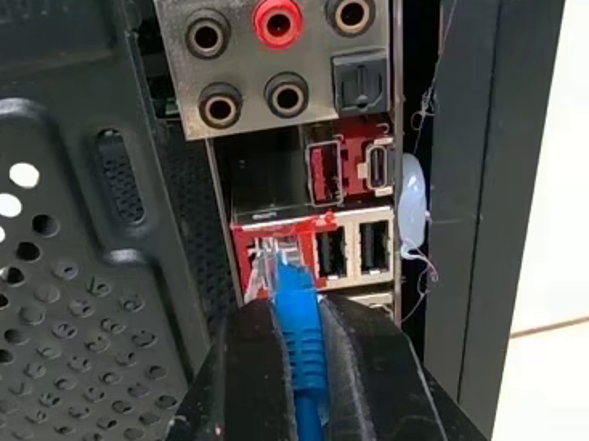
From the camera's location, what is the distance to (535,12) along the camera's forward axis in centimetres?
10.9

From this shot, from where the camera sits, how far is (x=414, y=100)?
0.119 meters

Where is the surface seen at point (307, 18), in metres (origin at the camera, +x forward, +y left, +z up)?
(0.105, -0.002, 0.033)

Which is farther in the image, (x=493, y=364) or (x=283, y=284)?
(x=493, y=364)

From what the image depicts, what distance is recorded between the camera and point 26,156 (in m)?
0.106

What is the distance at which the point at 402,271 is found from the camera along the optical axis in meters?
0.138

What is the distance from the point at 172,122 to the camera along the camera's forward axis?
0.113 metres

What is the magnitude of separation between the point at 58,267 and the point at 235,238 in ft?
0.115

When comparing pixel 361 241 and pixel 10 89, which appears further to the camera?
pixel 361 241

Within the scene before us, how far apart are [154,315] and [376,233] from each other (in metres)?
0.049

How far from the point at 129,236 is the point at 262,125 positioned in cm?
3.3

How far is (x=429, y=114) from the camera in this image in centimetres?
11.6

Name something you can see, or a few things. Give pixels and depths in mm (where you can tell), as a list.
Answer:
- port (268, 247): 125 mm
- blue ethernet cable (299, 376)

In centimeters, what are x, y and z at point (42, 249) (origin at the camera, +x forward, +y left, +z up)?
(11.7, 4.8, -0.5)

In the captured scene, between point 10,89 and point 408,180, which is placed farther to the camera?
point 408,180

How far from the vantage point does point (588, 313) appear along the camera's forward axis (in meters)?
0.276

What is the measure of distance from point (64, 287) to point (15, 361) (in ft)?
0.082

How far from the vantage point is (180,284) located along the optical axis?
128mm
